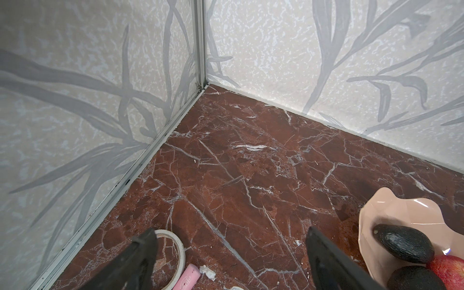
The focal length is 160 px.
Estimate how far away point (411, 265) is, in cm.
30.8
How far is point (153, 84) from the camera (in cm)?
41.4
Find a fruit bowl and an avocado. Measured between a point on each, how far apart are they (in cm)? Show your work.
Fruit bowl: pixel (416, 213), depth ≈ 34.3 cm
Avocado: pixel (406, 243), depth ≈ 29.2 cm
Difference across the image ≈ 8.1 cm
Depth difference = 34.3 - 29.2 = 5.1 cm
Total distance = sqrt(difference across the image^2 + depth difference^2) = sqrt(8.1^2 + 5.1^2) = 9.6 cm
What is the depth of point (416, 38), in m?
0.354
